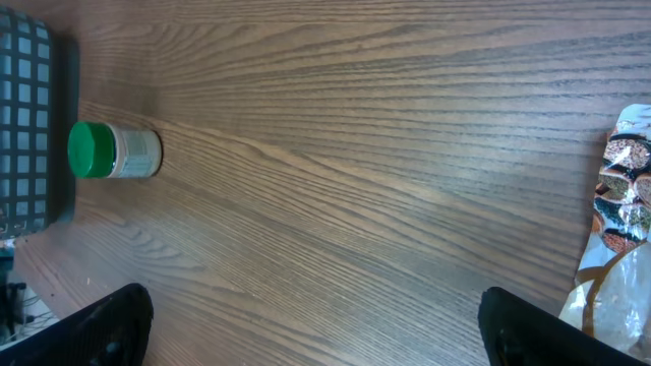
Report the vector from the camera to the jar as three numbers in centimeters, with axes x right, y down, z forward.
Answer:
[-24.0, -3.4, 37.7]
